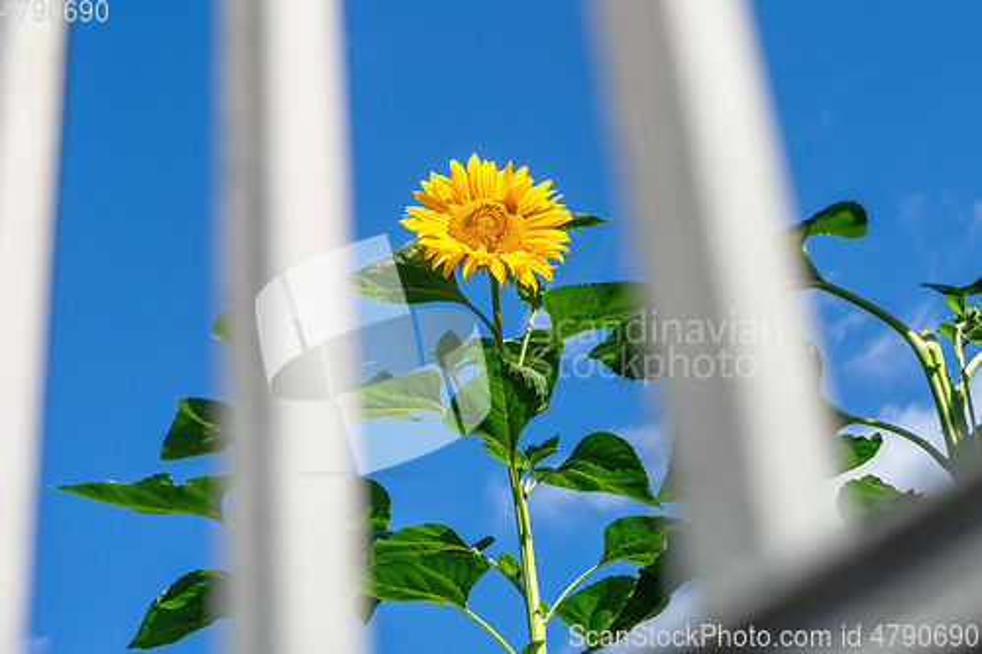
If you measured the sunflower center disc at <488, 226> with a tape, what would you get along its longest side in feet? Tell me briefly.
=> The longest side of the sunflower center disc at <488, 226> is approximately 0.2 ft.
For my lab report, what is the width of the sunflower at <490, 222> in feet? Tell me briefly.
=> In reality, the sunflower at <490, 222> is 0.5 ft wide.
